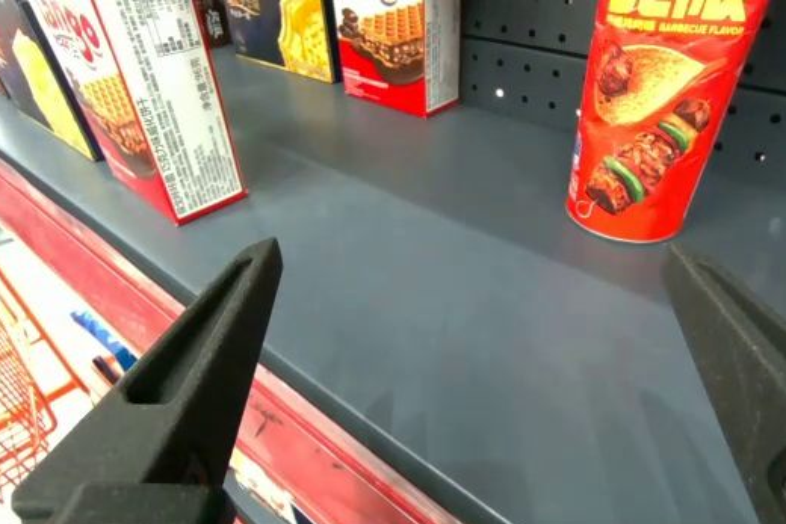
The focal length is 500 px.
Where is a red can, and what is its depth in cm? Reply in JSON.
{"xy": [646, 123], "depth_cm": 26.1}
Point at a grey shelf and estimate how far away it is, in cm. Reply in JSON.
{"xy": [457, 348], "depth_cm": 24.3}
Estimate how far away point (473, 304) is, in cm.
26.5
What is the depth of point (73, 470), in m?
0.066
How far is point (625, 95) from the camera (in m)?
0.261
